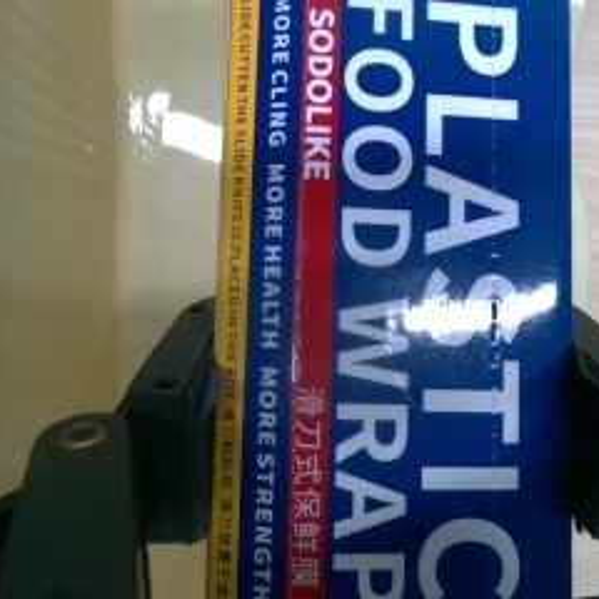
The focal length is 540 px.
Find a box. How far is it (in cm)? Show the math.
Position in the image: (393, 328)
Endpoints: (218, 298), (570, 298)
Apparent size = 570 - 218 = 352 px
Real size ~ 5.6 cm
Distance from the camera = focal length * real size / apparent size = 540 * 5.6 / 352 = 8.6 cm
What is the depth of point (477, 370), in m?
0.085
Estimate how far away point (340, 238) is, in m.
0.085
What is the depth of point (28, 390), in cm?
16.5
